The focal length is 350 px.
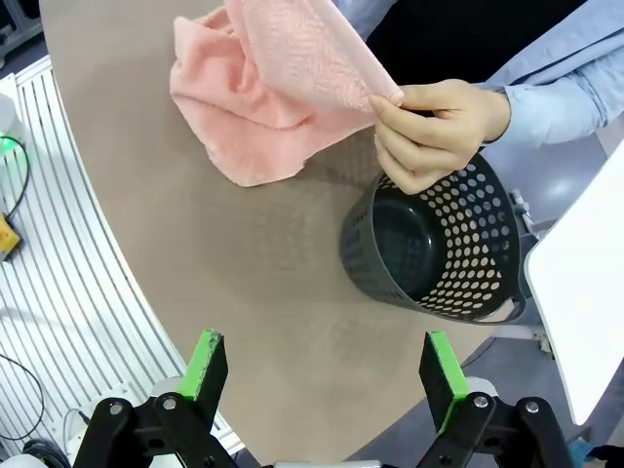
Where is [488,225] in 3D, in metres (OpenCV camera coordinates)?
(0.275, -0.023, 0.507)

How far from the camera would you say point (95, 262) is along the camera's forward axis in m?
0.617

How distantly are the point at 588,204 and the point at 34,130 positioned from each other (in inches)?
58.70

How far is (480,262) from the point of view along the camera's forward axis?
1.698 ft

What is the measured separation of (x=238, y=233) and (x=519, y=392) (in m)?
1.873

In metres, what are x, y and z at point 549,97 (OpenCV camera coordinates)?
(0.286, -0.174, 0.336)

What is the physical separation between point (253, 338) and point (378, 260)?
246 mm

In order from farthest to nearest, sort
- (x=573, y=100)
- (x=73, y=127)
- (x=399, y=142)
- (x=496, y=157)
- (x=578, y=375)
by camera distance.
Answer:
(x=496, y=157) > (x=578, y=375) > (x=73, y=127) > (x=573, y=100) > (x=399, y=142)

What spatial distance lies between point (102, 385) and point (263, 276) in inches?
16.33

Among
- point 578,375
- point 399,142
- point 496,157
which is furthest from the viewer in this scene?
point 496,157

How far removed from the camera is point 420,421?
145.4cm

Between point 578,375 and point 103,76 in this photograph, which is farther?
point 578,375

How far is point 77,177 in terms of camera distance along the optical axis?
2.064 ft

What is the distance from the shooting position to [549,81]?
387 mm

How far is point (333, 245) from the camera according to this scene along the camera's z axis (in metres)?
0.589

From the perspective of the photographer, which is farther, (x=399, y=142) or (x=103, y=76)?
(x=103, y=76)

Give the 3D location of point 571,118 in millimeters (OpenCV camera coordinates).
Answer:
(330, -155, 346)

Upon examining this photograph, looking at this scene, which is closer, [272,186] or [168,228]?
[168,228]

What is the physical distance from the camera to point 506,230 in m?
0.479

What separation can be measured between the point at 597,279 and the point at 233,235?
0.988 meters

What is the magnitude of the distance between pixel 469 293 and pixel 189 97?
21.42 inches

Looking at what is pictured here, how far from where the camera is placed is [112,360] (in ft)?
1.942

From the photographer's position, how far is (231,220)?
554 mm
